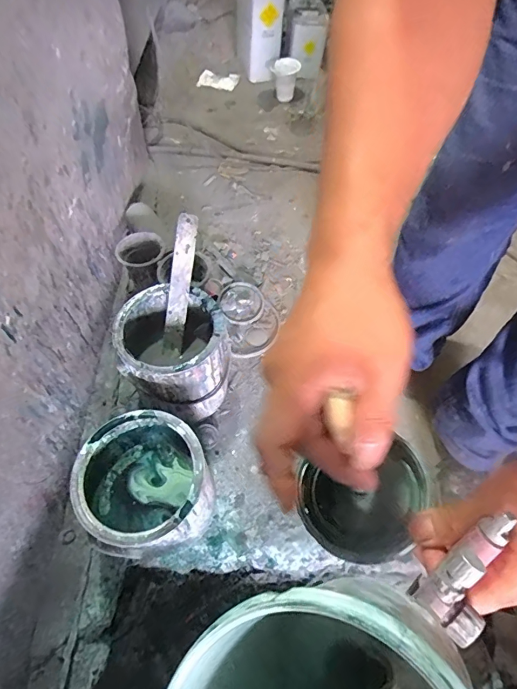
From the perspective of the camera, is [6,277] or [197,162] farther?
[197,162]

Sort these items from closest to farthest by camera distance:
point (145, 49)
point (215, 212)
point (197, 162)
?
point (215, 212)
point (197, 162)
point (145, 49)

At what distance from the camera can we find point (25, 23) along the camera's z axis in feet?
1.69

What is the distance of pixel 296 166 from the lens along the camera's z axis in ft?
3.83

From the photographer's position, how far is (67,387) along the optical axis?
0.68m

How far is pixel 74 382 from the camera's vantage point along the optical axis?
2.359ft

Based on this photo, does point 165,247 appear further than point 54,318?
Yes

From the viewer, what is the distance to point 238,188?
113.9 cm

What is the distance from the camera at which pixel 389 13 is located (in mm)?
245

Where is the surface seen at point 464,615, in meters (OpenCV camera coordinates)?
(0.114, 0.149, 0.237)

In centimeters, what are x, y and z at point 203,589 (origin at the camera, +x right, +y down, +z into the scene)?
(-10.7, 47.2, 82.2)

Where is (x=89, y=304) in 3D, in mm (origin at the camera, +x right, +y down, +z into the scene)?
(-309, -73, 768)

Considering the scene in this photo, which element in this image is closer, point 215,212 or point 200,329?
point 200,329

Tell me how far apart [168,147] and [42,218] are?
2.483ft

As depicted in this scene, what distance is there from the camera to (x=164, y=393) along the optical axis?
25.43 inches

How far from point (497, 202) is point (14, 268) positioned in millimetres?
563

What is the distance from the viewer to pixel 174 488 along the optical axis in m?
0.58

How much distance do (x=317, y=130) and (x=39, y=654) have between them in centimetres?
137.4

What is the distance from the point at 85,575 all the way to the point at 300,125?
128.7 cm

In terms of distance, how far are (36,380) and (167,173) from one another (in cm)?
76.7

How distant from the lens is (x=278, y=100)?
4.548ft

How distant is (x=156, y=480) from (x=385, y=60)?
0.53 metres

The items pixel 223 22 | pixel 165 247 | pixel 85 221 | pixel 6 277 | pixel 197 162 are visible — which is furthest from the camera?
pixel 223 22
